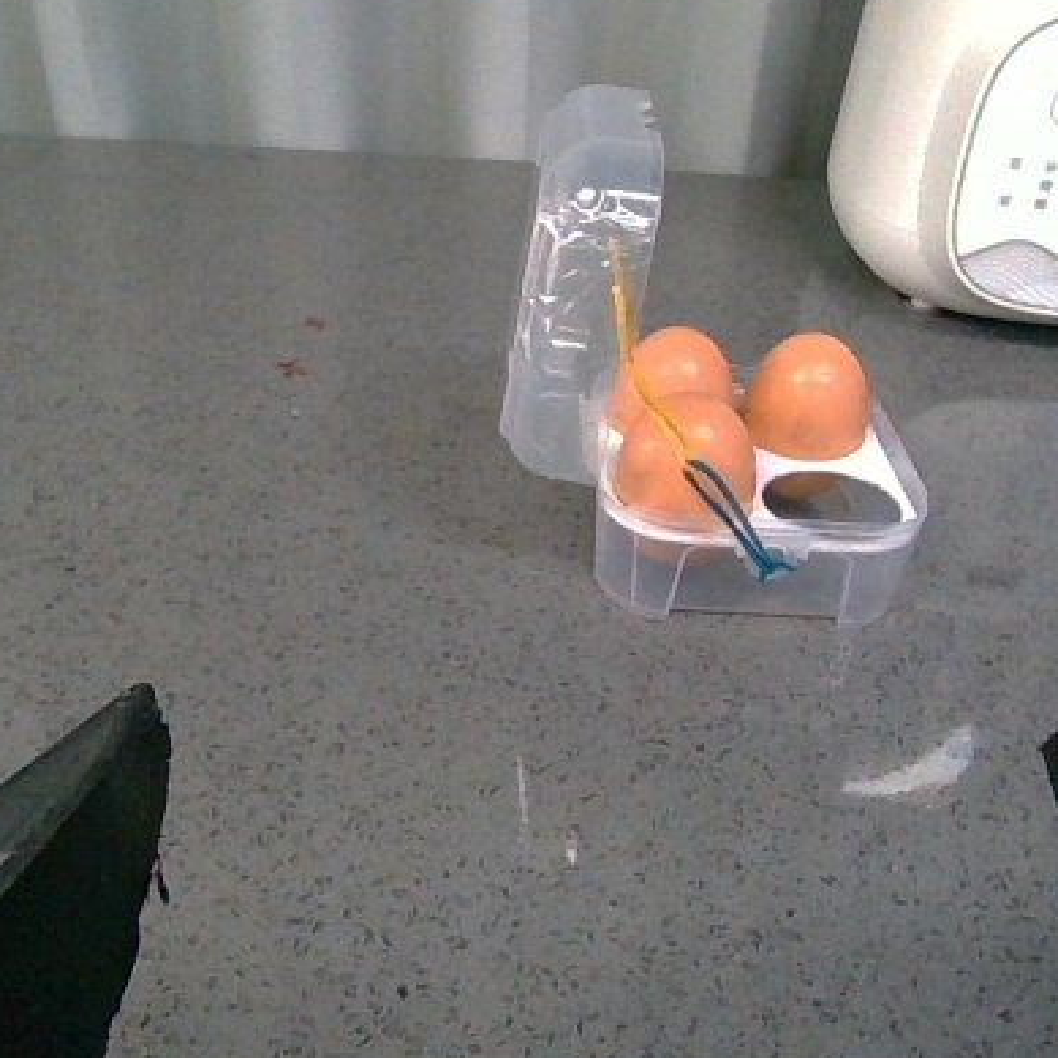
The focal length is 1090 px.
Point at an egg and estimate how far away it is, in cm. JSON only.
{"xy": [806, 401], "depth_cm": 34.8}
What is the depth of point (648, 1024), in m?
0.219
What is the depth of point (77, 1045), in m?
0.084
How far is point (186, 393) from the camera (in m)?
0.445
